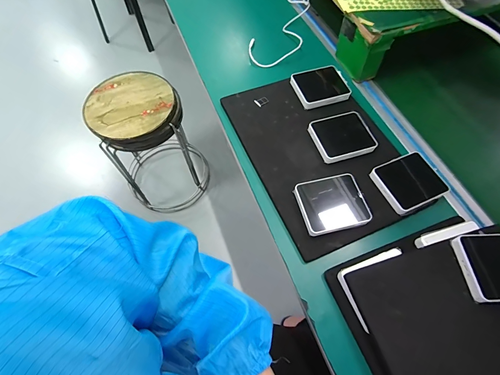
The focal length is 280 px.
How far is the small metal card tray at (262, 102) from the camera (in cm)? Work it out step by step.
Edge pixels: (256, 104), (266, 97)
Actual size ≈ 2.5 cm
Size in pixels = √((266 - 256)² + (104 - 97)²) = 12 px
Depth = focal length · actual size / size in pixels = 280 · 2.5 / 12 = 58.3 cm
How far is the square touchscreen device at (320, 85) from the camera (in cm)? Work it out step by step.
Edge pixels: (295, 92), (344, 80)
Actual size ≈ 10.2 cm
Size in pixels = √((344 - 295)² + (92 - 80)²) = 50 px
Depth = focal length · actual size / size in pixels = 280 · 10.2 / 50 = 57.1 cm
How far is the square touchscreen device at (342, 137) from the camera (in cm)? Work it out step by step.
Edge pixels: (314, 144), (369, 129)
Actual size ≈ 10.2 cm
Size in pixels = √((369 - 314)² + (144 - 129)²) = 57 px
Depth = focal length · actual size / size in pixels = 280 · 10.2 / 57 = 50.1 cm
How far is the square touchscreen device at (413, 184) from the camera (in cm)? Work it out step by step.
Edge pixels: (391, 160), (424, 205)
Actual size ≈ 9.3 cm
Size in pixels = √((424 - 391)² + (205 - 160)²) = 56 px
Depth = focal length · actual size / size in pixels = 280 · 9.3 / 56 = 46.5 cm
